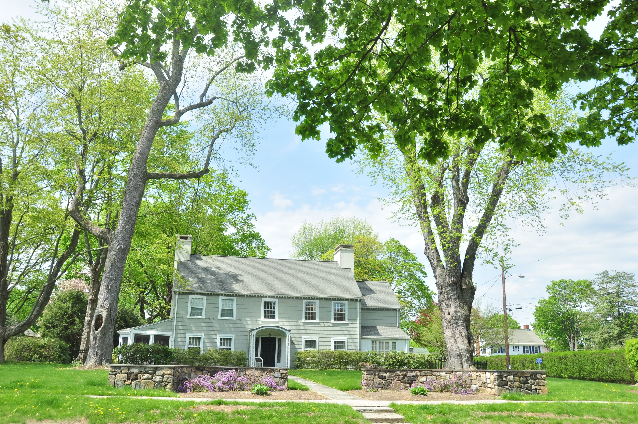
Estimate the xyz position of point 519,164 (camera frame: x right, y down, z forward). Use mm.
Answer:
(7414, -1765, 15898)

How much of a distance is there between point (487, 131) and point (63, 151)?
1824 cm

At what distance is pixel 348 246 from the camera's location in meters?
30.7

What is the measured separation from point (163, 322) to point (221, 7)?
21384mm

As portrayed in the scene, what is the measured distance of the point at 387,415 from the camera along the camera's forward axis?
9156mm

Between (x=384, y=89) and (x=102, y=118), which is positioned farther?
(x=102, y=118)

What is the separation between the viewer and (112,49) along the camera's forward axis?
1941 centimetres

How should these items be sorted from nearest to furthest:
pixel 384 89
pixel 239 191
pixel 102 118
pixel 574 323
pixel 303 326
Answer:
pixel 384 89
pixel 102 118
pixel 303 326
pixel 239 191
pixel 574 323

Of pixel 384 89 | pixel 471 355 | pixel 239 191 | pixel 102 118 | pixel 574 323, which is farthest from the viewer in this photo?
pixel 574 323

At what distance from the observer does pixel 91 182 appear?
2159 centimetres

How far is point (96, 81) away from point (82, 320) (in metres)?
13.8

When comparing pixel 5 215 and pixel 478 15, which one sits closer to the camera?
pixel 478 15

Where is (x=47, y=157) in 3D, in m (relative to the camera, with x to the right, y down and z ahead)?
(-12.73, -2.57, 20.19)

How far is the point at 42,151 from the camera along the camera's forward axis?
65.5 ft

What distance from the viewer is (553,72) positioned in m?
6.08

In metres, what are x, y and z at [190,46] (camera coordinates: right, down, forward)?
(-2.46, -3.15, 8.23)

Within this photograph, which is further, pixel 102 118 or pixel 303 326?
pixel 303 326

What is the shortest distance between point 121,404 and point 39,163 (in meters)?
15.9

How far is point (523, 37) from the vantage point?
612cm

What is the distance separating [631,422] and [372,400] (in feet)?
18.3

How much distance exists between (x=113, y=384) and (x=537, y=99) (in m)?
16.9

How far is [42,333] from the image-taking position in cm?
2416

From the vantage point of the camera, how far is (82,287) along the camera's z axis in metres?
37.2
